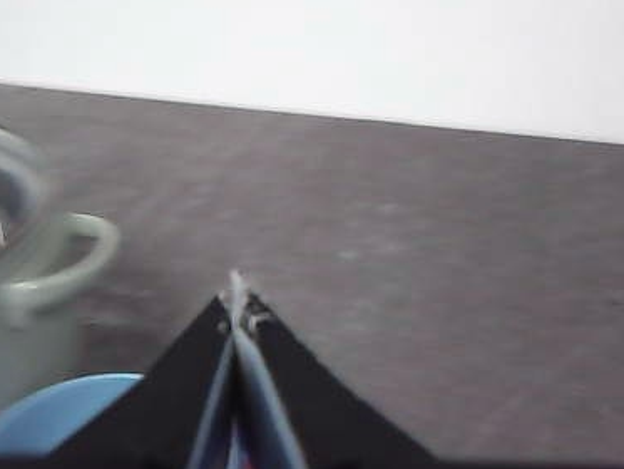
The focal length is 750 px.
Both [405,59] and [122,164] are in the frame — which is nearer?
[122,164]

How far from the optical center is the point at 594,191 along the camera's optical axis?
0.670 metres

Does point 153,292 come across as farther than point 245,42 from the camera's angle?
No

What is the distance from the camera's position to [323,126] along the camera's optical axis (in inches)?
30.86

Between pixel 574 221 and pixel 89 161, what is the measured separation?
431 mm

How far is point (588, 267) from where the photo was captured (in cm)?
57.0

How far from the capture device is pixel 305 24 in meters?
0.760

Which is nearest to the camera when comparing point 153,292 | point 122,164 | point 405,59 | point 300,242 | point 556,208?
point 153,292

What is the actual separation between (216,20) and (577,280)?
44.4 cm

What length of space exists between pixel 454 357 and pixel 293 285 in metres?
0.122

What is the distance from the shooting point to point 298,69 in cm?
79.1

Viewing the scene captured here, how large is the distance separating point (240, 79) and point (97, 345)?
0.412 meters

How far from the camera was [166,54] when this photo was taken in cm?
81.3

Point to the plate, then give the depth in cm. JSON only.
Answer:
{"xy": [49, 417], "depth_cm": 36.7}

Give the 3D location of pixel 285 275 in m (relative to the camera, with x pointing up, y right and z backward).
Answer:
(-0.030, -0.020, -0.554)

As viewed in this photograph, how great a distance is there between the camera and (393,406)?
44.6 cm

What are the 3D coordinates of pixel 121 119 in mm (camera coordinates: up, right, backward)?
(124, -206, -795)

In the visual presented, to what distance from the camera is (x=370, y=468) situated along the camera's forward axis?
6.2 centimetres
